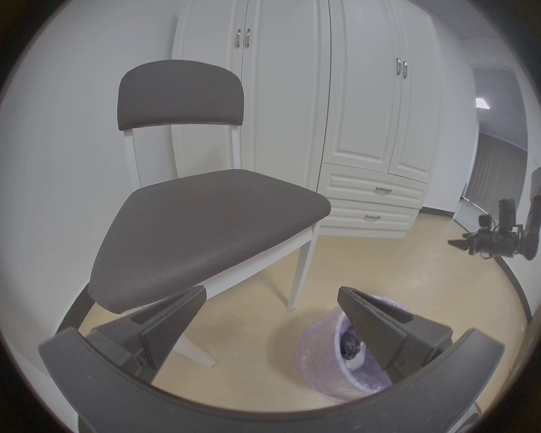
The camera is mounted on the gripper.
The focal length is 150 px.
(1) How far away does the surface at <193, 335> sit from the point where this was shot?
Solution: approximately 0.370 m
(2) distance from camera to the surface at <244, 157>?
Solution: approximately 0.693 m
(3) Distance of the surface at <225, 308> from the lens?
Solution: approximately 0.479 m
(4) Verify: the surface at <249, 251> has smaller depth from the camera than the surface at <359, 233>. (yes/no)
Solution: yes
